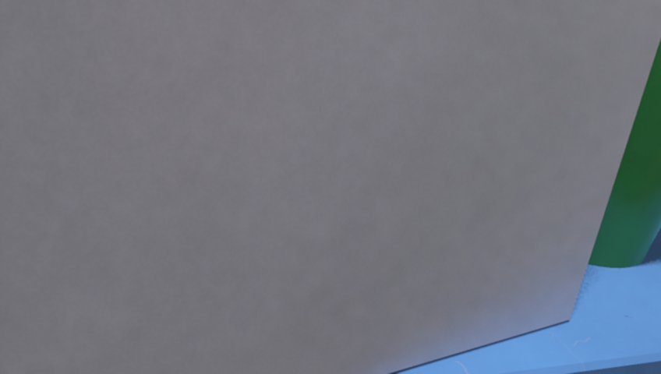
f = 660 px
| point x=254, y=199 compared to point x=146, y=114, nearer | Point x=146, y=114. |
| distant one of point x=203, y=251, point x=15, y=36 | Point x=203, y=251. |
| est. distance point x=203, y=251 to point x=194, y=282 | 0.3 inches. |
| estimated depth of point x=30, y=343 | 5.2 inches. |
